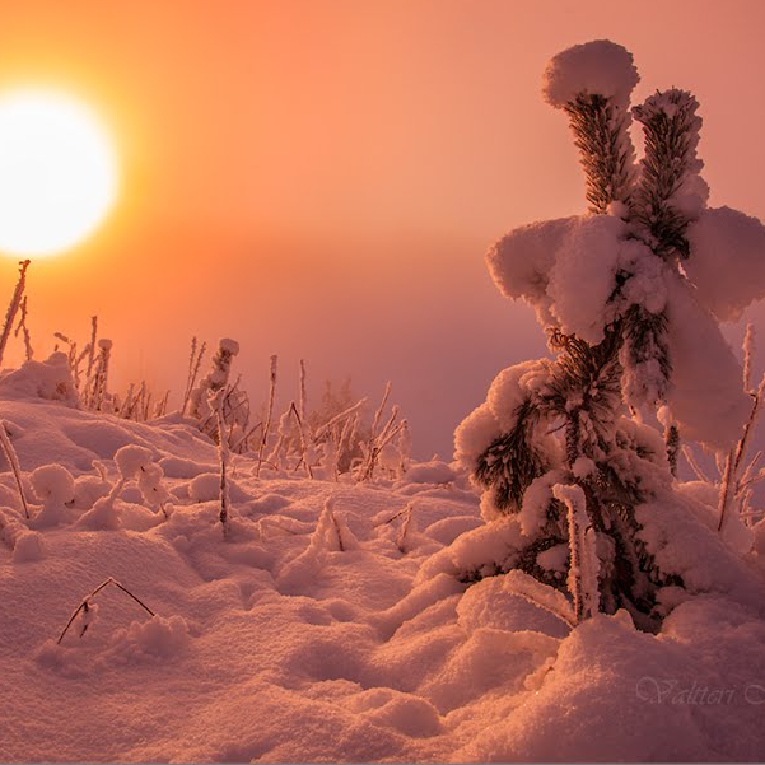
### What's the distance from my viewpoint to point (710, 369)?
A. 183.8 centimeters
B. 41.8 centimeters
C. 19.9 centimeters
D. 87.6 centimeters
D

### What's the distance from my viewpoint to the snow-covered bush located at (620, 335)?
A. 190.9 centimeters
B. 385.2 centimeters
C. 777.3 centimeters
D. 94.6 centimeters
D

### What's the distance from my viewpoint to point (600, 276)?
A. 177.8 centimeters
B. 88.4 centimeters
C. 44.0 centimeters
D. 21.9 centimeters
B

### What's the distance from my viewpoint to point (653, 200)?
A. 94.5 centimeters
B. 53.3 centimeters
A

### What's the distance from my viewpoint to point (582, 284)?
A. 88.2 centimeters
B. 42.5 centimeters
A

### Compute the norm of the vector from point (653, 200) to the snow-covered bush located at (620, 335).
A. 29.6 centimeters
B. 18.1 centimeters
B

